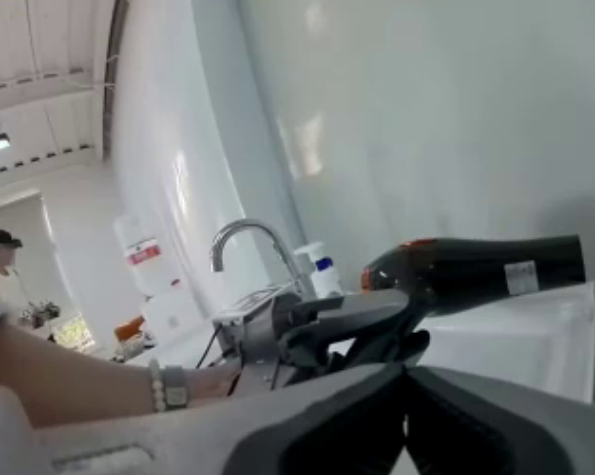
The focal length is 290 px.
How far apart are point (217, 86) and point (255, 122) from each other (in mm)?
161

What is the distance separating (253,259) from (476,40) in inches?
31.60

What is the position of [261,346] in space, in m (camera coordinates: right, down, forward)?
(-0.031, 0.086, 0.231)

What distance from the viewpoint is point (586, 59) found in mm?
234

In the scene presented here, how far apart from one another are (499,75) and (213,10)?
0.941 meters

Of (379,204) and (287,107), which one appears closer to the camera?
(379,204)

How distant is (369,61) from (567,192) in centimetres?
48.3

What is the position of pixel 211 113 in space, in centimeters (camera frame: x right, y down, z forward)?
(-27.1, -36.4, 85.7)

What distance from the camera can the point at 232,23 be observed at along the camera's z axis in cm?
88.0

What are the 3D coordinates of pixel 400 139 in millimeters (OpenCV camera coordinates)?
(204, -207, 551)

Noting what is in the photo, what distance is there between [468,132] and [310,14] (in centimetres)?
52.8

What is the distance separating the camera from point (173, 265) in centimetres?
172.5

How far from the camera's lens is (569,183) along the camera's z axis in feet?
1.025

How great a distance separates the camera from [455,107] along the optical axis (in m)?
0.434

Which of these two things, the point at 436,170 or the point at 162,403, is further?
the point at 436,170

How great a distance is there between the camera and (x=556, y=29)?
0.833 feet

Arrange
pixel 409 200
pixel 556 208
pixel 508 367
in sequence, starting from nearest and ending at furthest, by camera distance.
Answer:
pixel 508 367
pixel 556 208
pixel 409 200

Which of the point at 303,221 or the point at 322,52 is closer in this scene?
the point at 322,52

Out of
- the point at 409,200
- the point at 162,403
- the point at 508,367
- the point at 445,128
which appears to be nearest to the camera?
the point at 162,403

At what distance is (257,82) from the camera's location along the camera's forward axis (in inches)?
35.56

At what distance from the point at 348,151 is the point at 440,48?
1.037 feet

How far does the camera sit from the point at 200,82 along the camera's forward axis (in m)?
0.871

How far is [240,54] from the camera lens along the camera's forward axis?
89.1 cm
